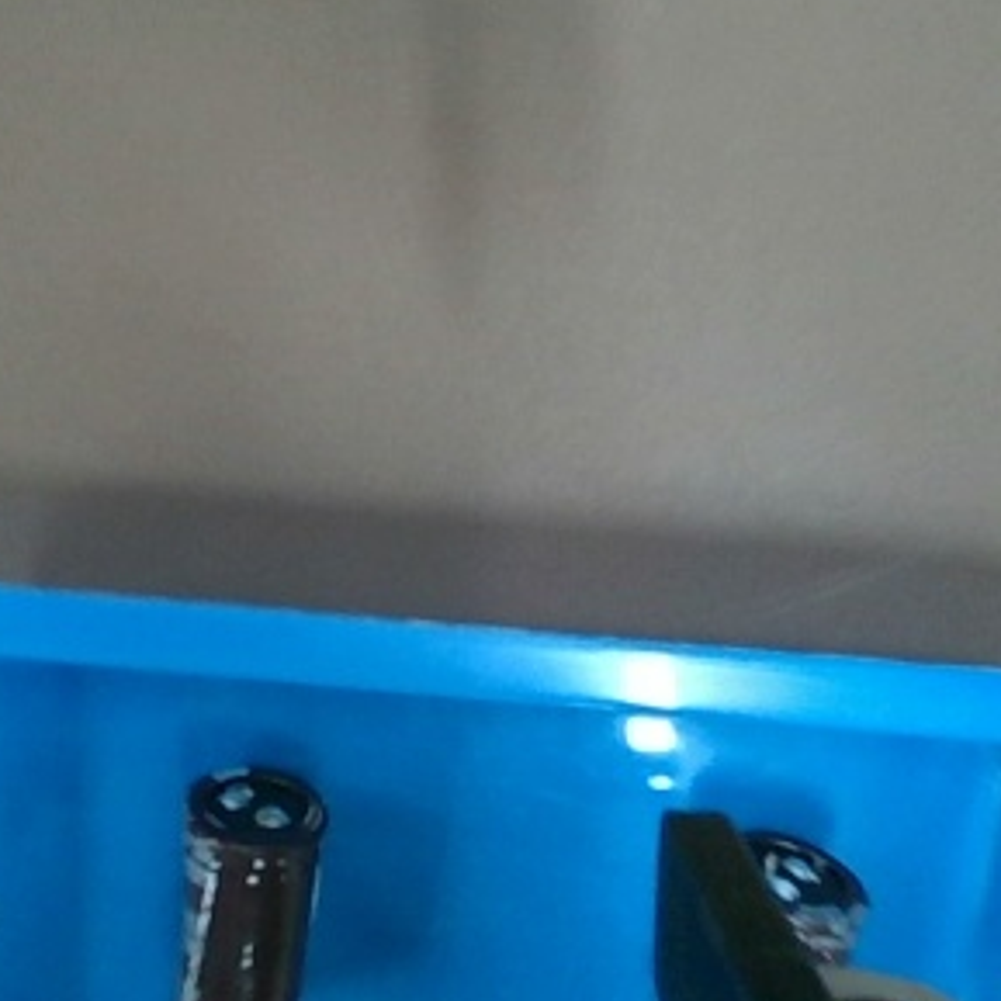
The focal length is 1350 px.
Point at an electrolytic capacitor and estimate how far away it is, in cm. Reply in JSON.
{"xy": [254, 826], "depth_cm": 26.3}
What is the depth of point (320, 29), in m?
0.250
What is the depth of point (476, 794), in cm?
28.4
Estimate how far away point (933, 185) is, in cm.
25.0
